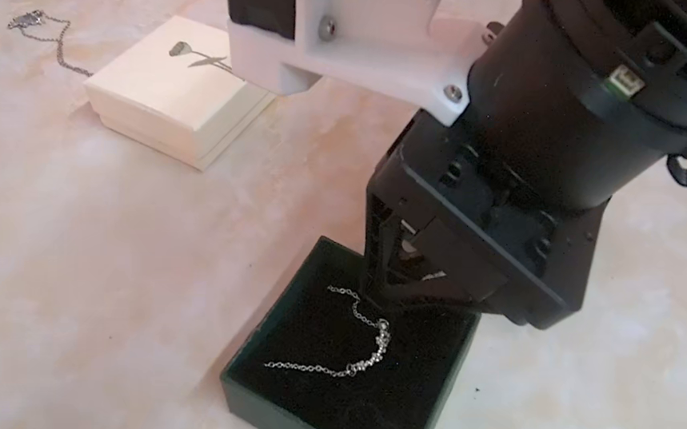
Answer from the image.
**Question:** Check whether the distance from the camera to the closed cream cardboard box near (177, 102) is below 20 centimeters.
**Answer:** no

**Question:** How far from the camera would you say pixel (573, 347) is? Measure in centimetres.
**Answer:** 25.8 centimeters

**Question:** Which of pixel (537, 367) and pixel (324, 343) is the camera farther from?
**Answer:** pixel (537, 367)

